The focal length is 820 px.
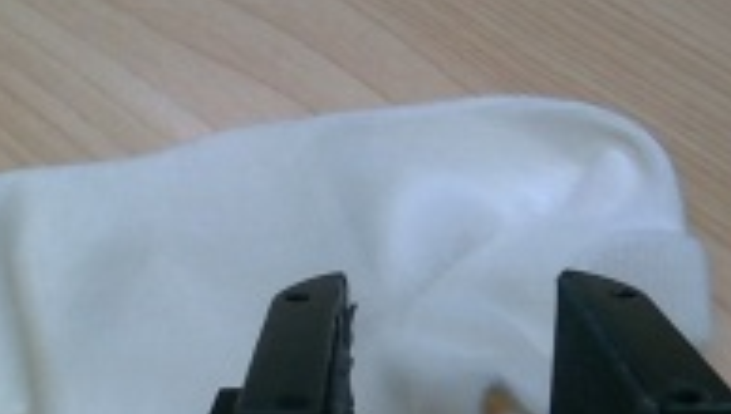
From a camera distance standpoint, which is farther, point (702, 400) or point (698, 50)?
point (698, 50)

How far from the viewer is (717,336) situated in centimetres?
13.9

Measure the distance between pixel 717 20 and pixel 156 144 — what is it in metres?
0.13

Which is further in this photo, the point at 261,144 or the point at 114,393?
the point at 261,144

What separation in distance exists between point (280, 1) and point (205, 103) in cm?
3.2

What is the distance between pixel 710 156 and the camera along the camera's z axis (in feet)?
0.53

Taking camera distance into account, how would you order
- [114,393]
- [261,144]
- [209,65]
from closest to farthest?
1. [114,393]
2. [261,144]
3. [209,65]

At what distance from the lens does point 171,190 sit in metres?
0.14

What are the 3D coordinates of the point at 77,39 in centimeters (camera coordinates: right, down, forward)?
(-5.8, -3.4, 17.2)

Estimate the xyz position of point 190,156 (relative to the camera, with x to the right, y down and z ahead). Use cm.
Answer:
(-3.1, -0.9, 14.7)

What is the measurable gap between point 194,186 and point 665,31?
0.361 feet

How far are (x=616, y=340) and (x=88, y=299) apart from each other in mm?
90

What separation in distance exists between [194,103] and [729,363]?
0.361ft

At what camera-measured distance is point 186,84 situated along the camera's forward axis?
0.17 m

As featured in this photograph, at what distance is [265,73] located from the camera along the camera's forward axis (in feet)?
0.56

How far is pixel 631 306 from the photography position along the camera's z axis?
0.08 meters

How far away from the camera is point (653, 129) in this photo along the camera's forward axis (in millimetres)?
166

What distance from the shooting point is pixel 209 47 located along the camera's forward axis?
6.79 inches

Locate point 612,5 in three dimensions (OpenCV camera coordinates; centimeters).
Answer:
(5.5, -4.5, 18.7)

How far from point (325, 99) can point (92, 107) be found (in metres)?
0.04

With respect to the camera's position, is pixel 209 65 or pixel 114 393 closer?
pixel 114 393

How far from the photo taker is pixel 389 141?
0.472 feet

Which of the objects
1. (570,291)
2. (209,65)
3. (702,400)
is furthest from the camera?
(209,65)
